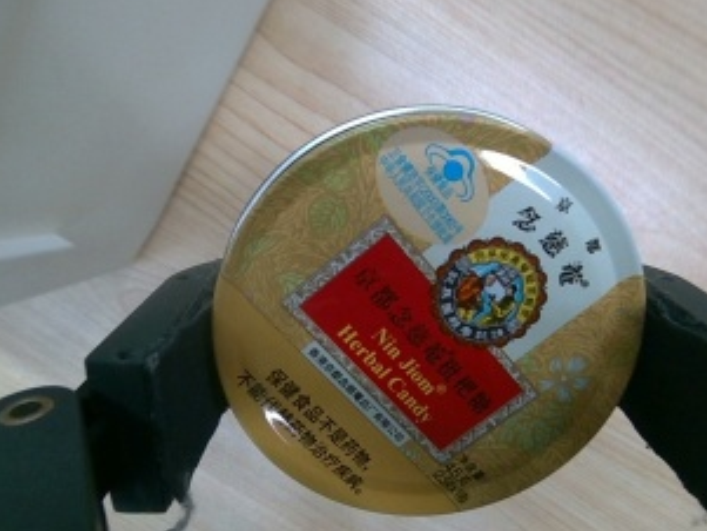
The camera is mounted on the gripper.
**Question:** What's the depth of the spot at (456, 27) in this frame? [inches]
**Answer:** 7.1 in

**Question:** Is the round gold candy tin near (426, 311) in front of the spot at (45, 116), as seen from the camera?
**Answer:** yes

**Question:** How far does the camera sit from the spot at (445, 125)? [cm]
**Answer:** 7.0 cm

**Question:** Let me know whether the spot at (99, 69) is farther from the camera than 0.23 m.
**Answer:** no

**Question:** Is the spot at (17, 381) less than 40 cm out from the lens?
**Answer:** yes

